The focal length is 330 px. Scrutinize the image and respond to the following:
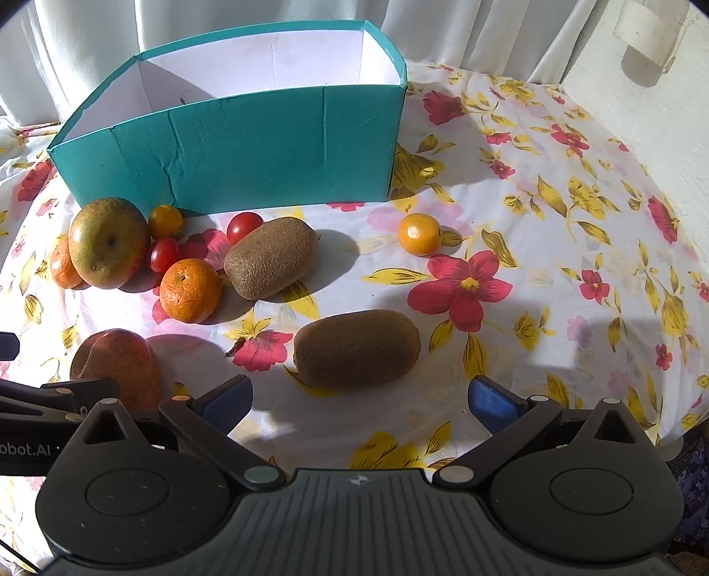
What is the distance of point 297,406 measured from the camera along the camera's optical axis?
19.3 centimetres

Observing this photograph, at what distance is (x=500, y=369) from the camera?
8.34 inches

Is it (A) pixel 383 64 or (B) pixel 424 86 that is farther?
(B) pixel 424 86

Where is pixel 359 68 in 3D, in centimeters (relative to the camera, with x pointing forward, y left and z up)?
(33.3, -0.1, 28.3)

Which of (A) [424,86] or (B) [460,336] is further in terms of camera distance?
(A) [424,86]

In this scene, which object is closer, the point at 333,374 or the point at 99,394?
the point at 99,394

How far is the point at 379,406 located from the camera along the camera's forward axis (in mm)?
196

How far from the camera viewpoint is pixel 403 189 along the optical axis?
28.6cm

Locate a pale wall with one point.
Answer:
[643,111]

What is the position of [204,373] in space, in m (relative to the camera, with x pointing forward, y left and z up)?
(0.197, 0.101, -0.049)

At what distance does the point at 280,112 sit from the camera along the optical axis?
0.624 ft

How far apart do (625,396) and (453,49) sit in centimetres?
54.2

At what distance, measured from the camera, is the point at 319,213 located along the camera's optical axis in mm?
267

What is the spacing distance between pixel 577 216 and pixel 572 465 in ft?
1.12

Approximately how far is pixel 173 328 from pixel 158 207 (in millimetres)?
101

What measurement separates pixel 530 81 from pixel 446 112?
324mm

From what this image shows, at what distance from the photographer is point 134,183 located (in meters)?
0.21

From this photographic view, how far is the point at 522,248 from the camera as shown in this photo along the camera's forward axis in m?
0.27

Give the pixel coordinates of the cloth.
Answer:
[554,266]
